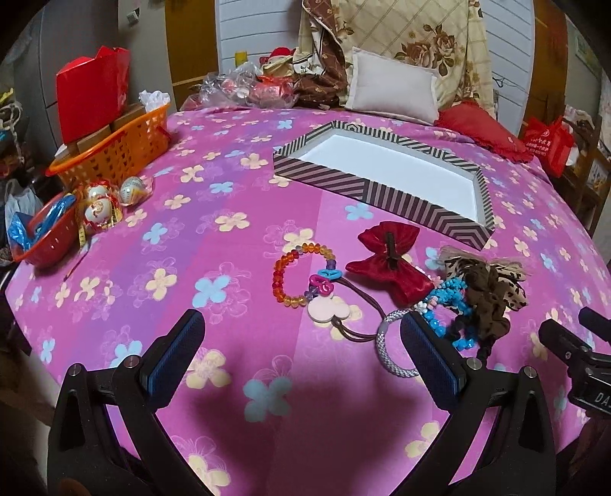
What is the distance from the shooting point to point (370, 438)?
0.400 feet

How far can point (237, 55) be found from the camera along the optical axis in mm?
859

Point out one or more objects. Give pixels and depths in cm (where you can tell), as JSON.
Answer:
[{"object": "red plastic bowl", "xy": [46, 237]}, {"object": "pink flowered bedspread", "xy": [214, 237], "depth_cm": 26.3}, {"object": "dark brown fabric scrunchie", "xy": [485, 309], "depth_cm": 15.4}, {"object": "brown cord", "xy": [329, 310]}, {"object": "striped box", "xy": [382, 193], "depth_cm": 27.9}, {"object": "red velvet bow", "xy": [390, 261], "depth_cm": 20.7}]

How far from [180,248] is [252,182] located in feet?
0.502

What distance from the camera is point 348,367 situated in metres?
0.162

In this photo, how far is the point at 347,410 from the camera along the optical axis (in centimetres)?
13.9

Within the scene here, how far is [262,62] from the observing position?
2.955 feet

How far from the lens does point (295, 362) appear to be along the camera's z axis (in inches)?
6.56

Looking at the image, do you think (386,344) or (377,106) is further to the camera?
(377,106)

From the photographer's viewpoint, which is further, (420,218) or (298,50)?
(298,50)

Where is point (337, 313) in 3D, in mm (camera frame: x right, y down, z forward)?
(29, 54, 192)

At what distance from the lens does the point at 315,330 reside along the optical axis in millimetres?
186

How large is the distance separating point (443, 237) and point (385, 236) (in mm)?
95

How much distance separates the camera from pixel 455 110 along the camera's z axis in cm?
69.4

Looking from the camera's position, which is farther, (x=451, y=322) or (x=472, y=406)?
(x=451, y=322)

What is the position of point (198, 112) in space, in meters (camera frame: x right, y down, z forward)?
(-0.367, -0.485, 0.674)

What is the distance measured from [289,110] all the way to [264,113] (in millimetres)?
81

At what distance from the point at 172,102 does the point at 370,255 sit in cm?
153.0
